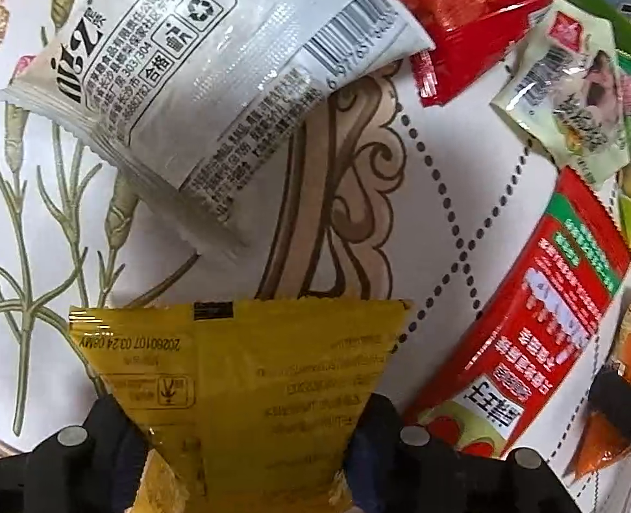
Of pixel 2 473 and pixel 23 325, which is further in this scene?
pixel 23 325

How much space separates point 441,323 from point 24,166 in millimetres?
126

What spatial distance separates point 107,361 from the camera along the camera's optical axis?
0.075m

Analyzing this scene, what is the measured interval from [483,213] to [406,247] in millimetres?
31

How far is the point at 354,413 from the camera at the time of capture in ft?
0.287

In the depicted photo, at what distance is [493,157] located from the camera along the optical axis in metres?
0.121

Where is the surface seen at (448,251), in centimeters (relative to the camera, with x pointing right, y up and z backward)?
(4.1, 0.1, -11.8)

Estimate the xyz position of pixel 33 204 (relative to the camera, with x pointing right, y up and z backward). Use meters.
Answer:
(-0.069, 0.013, -0.080)

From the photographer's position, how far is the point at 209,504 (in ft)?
0.270

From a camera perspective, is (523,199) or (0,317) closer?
(0,317)

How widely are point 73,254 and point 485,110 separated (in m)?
0.131

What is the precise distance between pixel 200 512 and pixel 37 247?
0.079m

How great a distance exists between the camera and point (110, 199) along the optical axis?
0.088 metres

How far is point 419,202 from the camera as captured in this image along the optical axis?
0.115 metres

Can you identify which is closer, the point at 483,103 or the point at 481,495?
the point at 481,495

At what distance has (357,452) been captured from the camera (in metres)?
0.085

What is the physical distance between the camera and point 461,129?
0.117 metres

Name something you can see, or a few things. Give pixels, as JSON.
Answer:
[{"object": "yellow snack packet", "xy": [243, 399]}, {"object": "red triangular packet", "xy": [470, 3]}, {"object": "white packet", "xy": [211, 62]}]
